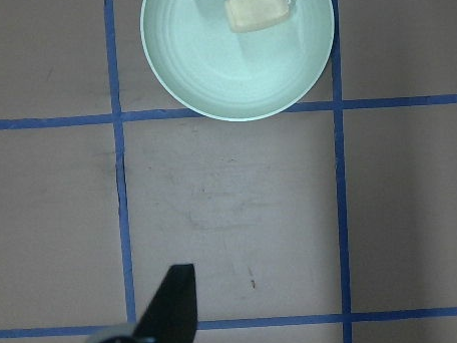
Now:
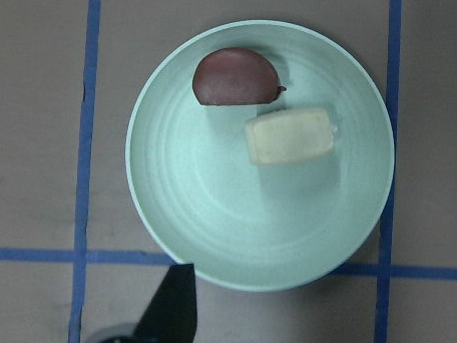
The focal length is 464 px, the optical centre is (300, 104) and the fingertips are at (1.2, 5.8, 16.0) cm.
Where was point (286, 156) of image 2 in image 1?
[254, 20]
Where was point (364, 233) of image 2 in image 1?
[317, 72]
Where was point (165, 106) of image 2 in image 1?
[166, 1]
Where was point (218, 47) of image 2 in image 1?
out of view
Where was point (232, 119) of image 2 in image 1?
[215, 7]
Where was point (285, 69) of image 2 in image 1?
out of view
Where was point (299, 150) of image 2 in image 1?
[263, 16]
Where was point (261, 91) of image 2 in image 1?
out of view
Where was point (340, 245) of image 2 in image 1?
[302, 85]
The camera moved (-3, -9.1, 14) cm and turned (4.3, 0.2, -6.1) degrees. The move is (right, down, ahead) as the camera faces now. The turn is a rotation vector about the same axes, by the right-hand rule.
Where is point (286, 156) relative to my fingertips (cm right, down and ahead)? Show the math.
Same point in image 1: (254, 20)
Lens distortion: small
Corrected for the turn = (254, 20) rotated by (-4.3, -0.2, 6.1) degrees = (260, 51)
Shift in y = 51 - 156 = -105 px
Pixels from centre = 51 - 104 = -53 px
Depth = (focal length * move down - pixels from centre * move ahead) / shift = (464 * (-9.1) - (-53) * 14) / (-105) = (-4222.4 - (-742)) / (-105) = -3480.4 / (-105) = 33.1 cm
Right of the camera = (x - centre x) * depth / focal length = (286 - 300) * 33.1 / 464 = -1.0 cm
Down from the camera = (y - centre y) * depth / focal length = (156 - 104) * 33.1 / 464 = 3.7 cm
From the fingertips = (right, down, depth) - fingertips = (-1.0, 3.7, 33.1) - (1.2, 5.8, 16.0) = (-2.2, -2.1, 17.1) cm
Between the fingers? no
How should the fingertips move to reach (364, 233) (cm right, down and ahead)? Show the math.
Same point in image 1: (317, 72)
Lens distortion: small
Corrected for the turn = (317, 72) rotated by (-4.3, -0.2, 6.1) degrees = (317, 109)
Shift in y = 109 - 233 = -124 px
Pixels from centre = 109 - 104 = 5 px
Depth = (focal length * move down - pixels from centre * move ahead) / shift = (464 * (-9.1) - 5 * 14) / (-124) = (-4222.4 - 70) / (-124) = -4292.4 / (-124) = 34.6 cm
Right of the camera = (x - centre x) * depth / focal length = (364 - 300) * 34.6 / 464 = 4.8 cm
Down from the camera = (y - centre y) * depth / focal length = (233 - 104) * 34.6 / 464 = 9.6 cm
From the fingertips = (right, down, depth) - fingertips = (4.8, 9.6, 34.6) - (1.2, 5.8, 16.0) = (3.6, 3.8, 18.6) cm
Between the fingers? no
